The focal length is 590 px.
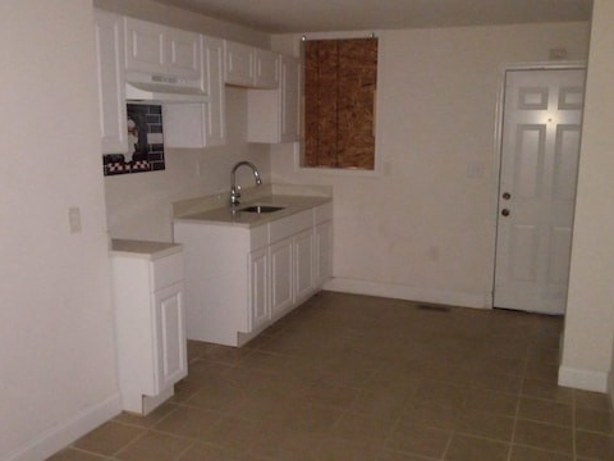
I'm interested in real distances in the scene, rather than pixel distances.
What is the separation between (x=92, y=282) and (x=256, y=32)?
302cm

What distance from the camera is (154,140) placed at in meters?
4.06

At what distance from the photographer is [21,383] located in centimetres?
268

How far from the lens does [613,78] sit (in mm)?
3250

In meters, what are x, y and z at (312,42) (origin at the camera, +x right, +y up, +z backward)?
(0.05, 1.73, -5.47)

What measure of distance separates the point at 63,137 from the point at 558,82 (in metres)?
3.76

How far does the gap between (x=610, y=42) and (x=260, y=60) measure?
252 centimetres

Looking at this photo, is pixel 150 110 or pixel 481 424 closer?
pixel 481 424

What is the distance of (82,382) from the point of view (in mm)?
3039

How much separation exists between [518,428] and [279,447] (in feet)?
4.17

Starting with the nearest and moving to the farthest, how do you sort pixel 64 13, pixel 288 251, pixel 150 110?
pixel 64 13 < pixel 150 110 < pixel 288 251

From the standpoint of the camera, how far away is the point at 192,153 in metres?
4.48

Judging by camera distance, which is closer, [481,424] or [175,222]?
[481,424]

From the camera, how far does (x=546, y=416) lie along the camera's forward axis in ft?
10.6

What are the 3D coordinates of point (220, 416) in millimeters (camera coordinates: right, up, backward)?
(-468, -1010, -3230)

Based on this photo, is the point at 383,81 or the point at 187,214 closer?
the point at 187,214

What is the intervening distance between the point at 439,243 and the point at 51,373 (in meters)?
3.46

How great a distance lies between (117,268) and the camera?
319 centimetres

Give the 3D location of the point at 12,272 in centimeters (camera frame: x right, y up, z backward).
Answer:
(-128, -18, -260)

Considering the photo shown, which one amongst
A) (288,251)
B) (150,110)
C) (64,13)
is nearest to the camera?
(64,13)

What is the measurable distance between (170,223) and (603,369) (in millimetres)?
2988

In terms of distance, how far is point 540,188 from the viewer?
4900mm

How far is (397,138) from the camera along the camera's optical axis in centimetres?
527
